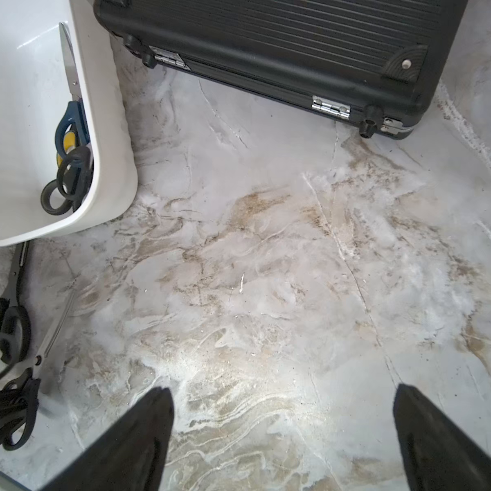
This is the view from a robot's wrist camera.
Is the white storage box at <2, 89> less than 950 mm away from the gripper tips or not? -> yes
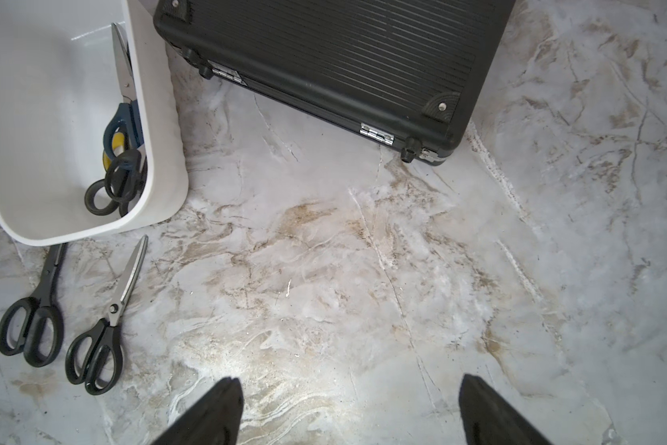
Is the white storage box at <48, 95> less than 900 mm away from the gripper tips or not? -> yes
